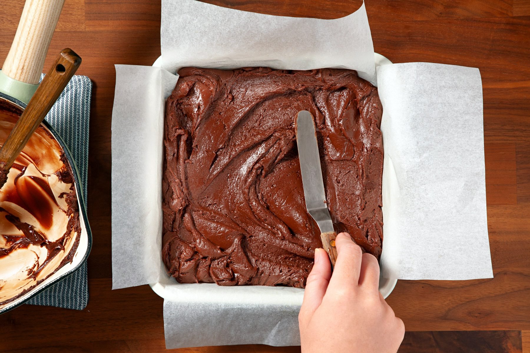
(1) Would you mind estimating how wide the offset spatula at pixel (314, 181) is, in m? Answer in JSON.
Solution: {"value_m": 0.018}
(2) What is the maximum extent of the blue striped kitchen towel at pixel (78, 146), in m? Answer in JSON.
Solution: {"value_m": 0.219}
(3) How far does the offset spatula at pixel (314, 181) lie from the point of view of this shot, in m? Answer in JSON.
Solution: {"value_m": 0.372}
